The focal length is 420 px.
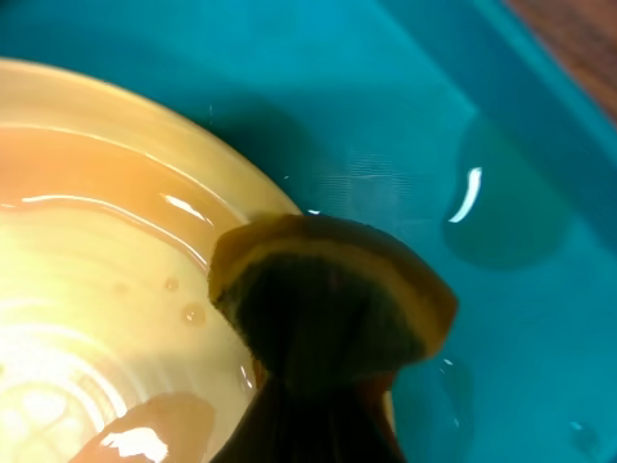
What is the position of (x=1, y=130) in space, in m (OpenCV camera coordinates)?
(-0.076, -0.025, 0.102)

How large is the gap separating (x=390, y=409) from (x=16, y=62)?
0.443ft

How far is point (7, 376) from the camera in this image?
11.3cm

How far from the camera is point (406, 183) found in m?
0.12

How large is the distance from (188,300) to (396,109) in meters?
0.08

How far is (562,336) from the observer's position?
127mm

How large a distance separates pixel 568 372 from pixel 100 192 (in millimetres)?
147

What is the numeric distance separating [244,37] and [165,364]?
3.64 inches

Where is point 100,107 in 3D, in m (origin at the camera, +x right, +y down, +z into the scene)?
(-0.051, -0.031, 0.102)

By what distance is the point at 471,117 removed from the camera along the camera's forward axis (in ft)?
0.38

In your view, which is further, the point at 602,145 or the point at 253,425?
the point at 602,145

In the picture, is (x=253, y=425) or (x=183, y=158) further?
(x=183, y=158)

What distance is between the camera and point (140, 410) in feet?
0.39

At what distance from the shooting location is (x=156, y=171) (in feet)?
0.36

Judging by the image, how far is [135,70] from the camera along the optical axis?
0.358ft

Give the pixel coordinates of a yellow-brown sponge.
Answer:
(336, 296)

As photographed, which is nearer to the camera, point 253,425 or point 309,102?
point 253,425

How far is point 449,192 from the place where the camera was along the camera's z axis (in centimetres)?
11.9
